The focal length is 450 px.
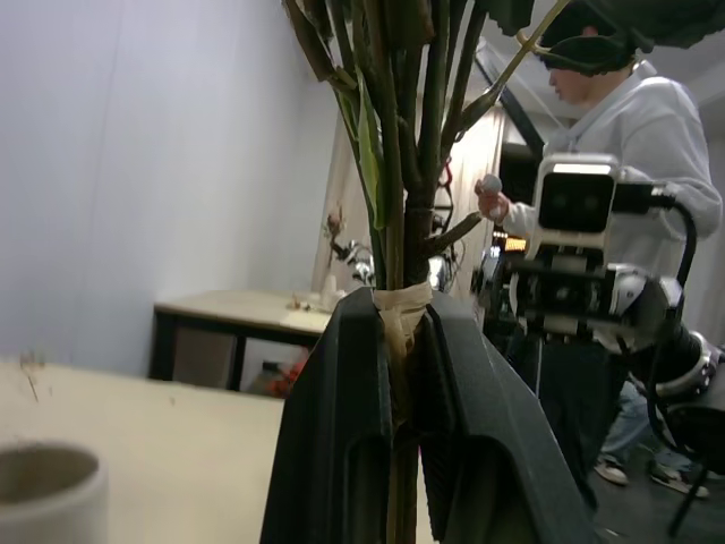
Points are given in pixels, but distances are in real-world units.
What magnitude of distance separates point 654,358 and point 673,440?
86 millimetres

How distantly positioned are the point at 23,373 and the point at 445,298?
738mm

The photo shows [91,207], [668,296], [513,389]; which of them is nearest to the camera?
[513,389]

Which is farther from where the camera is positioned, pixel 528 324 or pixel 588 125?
pixel 588 125

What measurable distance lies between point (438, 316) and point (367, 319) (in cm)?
1.2

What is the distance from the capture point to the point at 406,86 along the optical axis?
7.9 cm

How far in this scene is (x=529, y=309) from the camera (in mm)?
277

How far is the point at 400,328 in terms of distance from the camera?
0.078 m

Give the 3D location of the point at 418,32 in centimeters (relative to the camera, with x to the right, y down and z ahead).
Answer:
(0.9, -4.1, 7.5)

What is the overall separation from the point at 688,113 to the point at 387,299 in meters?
1.148

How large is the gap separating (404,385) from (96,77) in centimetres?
102.4

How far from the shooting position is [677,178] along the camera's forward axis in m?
0.911

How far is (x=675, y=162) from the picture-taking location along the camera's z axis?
3.007 ft

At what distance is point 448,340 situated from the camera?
7.1cm

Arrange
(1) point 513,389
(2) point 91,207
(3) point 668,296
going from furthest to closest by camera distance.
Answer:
(2) point 91,207, (3) point 668,296, (1) point 513,389

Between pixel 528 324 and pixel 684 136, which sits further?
pixel 684 136

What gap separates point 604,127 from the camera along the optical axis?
979 mm

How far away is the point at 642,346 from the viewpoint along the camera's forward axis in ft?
0.893

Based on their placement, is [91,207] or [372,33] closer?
[372,33]

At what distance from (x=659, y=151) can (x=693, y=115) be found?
0.380ft

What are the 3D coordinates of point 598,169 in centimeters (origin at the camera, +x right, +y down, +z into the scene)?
(13.7, -6.1, 25.7)

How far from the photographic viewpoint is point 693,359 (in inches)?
13.24

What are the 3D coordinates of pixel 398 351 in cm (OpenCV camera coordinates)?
(0.6, 1.4, 7.8)
